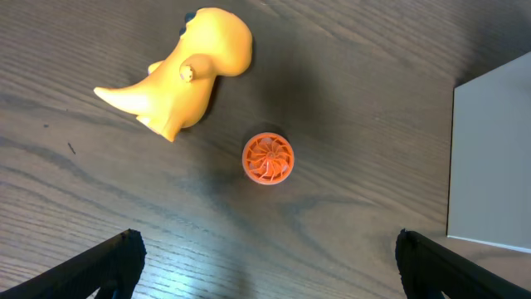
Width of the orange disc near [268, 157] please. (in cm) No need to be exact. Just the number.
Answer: 5
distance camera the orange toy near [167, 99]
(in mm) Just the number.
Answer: 224
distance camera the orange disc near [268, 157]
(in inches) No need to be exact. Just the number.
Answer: 10
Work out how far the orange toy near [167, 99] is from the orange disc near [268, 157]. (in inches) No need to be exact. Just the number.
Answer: 4
